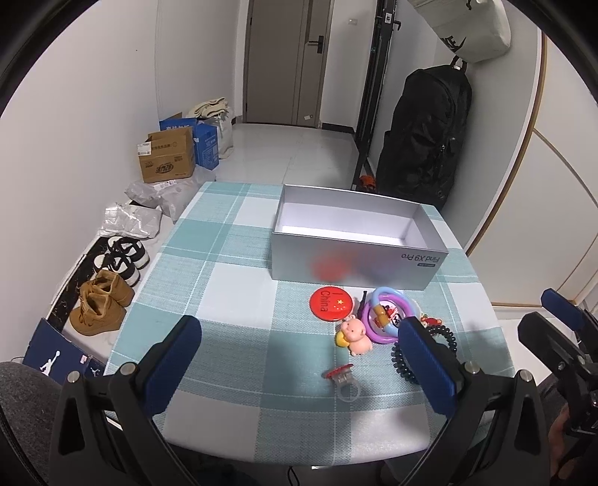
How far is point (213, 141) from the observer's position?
1223 millimetres

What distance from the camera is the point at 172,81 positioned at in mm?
939

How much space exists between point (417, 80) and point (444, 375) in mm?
644

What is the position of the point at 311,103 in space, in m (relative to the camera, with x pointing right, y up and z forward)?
(0.138, 1.606, 2.066)

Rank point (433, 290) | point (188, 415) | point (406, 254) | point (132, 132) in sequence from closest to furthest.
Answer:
point (188, 415) → point (406, 254) → point (433, 290) → point (132, 132)

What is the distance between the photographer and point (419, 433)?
12.9cm

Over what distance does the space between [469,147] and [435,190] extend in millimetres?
159

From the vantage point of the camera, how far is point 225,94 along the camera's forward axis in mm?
1775

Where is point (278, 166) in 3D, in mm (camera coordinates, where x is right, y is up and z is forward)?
(-133, 580, 1433)

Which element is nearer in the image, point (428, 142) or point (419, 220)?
point (419, 220)

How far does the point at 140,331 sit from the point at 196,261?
10.4 centimetres

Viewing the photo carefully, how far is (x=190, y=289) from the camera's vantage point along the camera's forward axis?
22.0 cm

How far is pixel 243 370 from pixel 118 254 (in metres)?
0.814

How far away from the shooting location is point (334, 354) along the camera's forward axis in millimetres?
187

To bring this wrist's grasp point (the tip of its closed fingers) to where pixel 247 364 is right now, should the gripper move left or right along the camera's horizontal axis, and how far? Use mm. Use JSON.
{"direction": "left", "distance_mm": 42}

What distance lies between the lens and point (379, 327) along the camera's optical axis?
0.662 feet

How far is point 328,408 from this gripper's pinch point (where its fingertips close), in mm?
91

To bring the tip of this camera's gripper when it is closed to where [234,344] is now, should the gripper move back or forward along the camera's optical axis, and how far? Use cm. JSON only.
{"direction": "forward", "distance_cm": 5.5}

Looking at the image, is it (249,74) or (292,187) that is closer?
(292,187)

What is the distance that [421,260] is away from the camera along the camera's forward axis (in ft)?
0.691

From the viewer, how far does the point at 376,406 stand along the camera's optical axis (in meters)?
0.151

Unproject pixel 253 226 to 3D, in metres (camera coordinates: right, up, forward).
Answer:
(-0.060, 0.038, 0.304)

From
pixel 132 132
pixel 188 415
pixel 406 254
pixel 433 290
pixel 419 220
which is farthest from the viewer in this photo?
pixel 132 132

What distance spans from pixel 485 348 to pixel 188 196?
3.717 feet

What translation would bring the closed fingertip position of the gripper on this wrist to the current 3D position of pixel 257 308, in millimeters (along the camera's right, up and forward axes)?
(-39, -17, 84)

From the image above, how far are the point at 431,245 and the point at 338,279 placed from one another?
0.119 metres

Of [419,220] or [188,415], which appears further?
[419,220]
